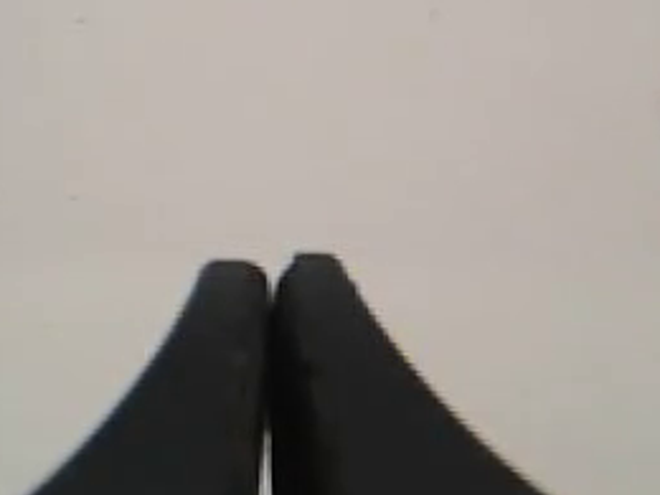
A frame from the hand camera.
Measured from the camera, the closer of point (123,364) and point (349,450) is point (349,450).
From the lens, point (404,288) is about 43 centimeters away.
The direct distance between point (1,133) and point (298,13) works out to 16 centimeters.
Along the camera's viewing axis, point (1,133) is 48 centimeters out.
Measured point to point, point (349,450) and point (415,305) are 34 centimeters apart.
